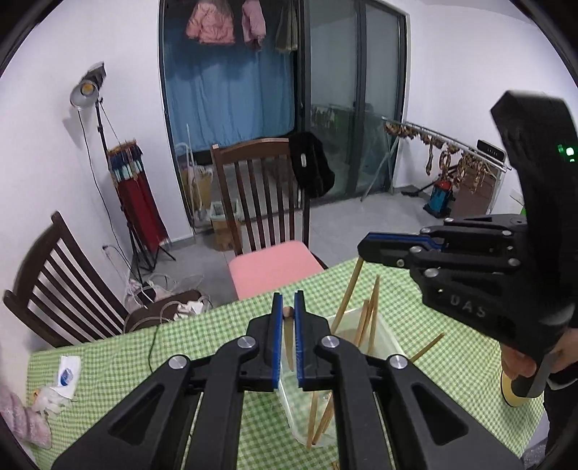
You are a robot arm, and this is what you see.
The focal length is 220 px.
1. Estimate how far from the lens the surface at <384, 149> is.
2.17 m
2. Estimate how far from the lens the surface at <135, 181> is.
1.07 m
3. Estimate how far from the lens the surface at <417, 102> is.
1.75 m
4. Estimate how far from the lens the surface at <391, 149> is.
2.04 m
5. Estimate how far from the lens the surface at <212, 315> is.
0.46 m
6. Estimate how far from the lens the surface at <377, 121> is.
1.92 m
